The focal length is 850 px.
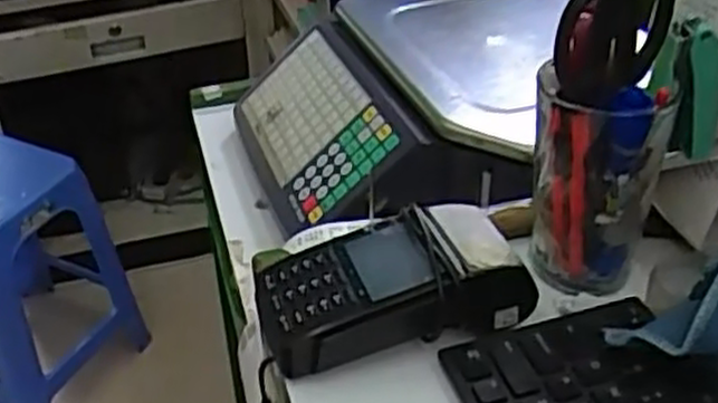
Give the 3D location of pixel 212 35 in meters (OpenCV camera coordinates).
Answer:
(-0.282, -0.322, 1.604)

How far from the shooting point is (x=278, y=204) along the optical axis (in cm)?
82.7

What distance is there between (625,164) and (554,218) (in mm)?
64

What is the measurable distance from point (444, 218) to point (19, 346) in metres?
1.194

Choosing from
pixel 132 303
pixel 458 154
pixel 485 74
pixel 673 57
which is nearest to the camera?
pixel 673 57

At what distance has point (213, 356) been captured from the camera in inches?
63.95

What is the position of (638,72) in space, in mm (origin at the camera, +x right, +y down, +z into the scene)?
(155, -74, 497)

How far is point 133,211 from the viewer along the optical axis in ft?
6.453

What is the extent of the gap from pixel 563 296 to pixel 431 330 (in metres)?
0.094

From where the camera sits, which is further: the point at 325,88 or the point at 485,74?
the point at 325,88

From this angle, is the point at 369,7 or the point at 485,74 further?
the point at 369,7

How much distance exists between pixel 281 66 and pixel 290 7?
0.474 m

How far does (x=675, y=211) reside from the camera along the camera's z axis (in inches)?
22.53

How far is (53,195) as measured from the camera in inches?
57.32

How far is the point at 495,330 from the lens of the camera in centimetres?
52.7

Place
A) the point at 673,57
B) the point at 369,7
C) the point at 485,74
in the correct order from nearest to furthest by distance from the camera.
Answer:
the point at 673,57 < the point at 485,74 < the point at 369,7

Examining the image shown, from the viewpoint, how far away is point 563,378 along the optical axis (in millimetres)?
490

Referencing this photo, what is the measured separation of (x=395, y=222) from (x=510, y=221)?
0.096 m

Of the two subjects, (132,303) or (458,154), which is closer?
(458,154)

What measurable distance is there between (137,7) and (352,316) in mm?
1218

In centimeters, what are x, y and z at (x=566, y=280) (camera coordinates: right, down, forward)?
(12.9, 4.9, 56.2)

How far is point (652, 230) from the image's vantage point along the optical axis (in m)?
0.594

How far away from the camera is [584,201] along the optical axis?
1.721 feet
